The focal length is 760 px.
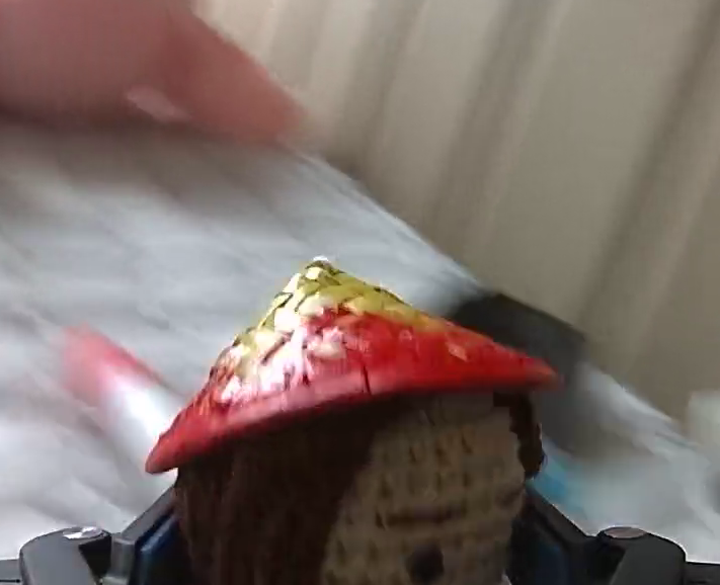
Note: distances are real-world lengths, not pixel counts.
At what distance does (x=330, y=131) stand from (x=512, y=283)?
0.34 meters

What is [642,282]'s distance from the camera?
49.3 centimetres

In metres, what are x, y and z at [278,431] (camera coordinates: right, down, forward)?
(-0.011, 0.019, 0.104)

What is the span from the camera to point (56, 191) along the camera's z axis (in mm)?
536

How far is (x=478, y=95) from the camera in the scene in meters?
0.64

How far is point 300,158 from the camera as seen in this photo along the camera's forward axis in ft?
2.51

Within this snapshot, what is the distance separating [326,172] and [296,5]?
32.5 cm

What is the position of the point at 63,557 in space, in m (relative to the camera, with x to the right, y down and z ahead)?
(-0.039, 0.035, 0.091)

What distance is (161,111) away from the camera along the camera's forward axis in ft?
2.39

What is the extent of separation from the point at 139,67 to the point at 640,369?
50.5 cm

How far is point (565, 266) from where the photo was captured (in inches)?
21.76

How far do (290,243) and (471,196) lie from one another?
7.30 inches

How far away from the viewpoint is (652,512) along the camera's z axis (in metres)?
0.33

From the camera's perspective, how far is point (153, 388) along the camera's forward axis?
29.8cm

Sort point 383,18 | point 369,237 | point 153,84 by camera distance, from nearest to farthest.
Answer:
point 369,237, point 153,84, point 383,18

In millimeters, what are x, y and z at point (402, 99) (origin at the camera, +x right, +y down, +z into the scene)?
(42, -190, 732)

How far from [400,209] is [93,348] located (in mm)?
445

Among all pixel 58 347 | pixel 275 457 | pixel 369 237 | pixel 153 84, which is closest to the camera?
pixel 275 457

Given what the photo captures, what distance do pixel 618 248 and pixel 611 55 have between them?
144mm

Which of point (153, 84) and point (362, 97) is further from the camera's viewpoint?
point (362, 97)

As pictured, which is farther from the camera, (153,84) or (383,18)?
(383,18)

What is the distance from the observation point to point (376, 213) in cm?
64.8

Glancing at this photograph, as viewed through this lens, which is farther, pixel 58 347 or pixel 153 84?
pixel 153 84
